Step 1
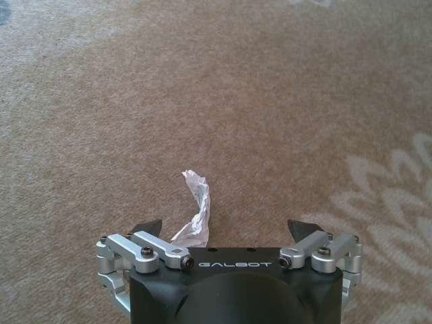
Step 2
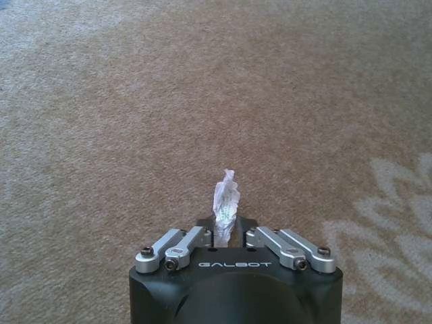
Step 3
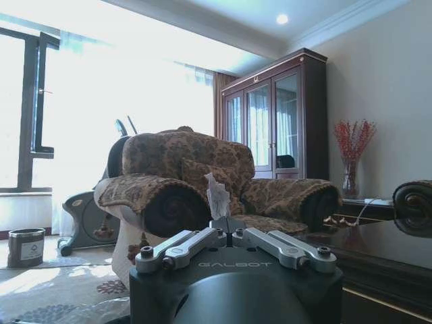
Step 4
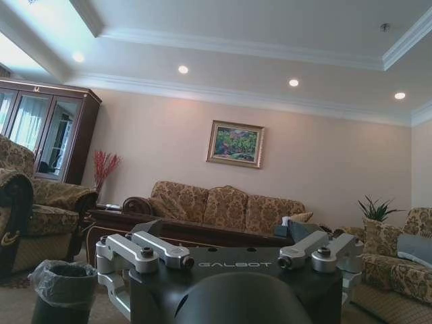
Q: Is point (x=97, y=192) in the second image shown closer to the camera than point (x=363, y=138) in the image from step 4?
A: Yes.
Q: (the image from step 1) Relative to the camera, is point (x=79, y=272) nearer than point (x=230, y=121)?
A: Yes.
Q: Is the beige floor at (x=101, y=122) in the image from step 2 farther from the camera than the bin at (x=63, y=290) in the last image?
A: No.
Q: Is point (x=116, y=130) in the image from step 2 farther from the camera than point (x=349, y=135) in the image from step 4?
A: No.
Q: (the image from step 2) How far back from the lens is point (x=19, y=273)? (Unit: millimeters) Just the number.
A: 179
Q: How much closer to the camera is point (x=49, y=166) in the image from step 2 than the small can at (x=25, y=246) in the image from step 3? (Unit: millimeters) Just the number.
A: 1609
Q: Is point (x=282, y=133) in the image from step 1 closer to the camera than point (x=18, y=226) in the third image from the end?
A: No.
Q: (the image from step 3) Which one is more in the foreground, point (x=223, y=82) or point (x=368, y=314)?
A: point (x=368, y=314)
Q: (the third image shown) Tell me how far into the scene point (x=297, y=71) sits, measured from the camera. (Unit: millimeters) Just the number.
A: 2783
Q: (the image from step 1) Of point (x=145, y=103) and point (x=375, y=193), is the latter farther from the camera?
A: No.
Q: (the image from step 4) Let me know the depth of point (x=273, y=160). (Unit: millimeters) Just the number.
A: 3765
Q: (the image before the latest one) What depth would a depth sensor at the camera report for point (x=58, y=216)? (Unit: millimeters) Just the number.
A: 2839
